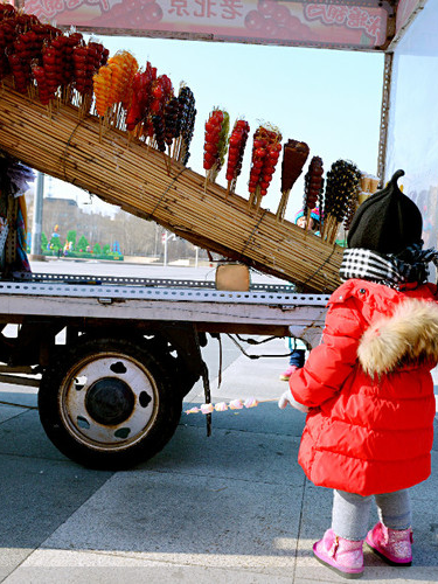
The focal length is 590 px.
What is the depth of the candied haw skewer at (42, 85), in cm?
391.4
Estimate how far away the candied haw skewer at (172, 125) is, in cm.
391.8
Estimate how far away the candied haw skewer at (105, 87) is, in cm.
378.9
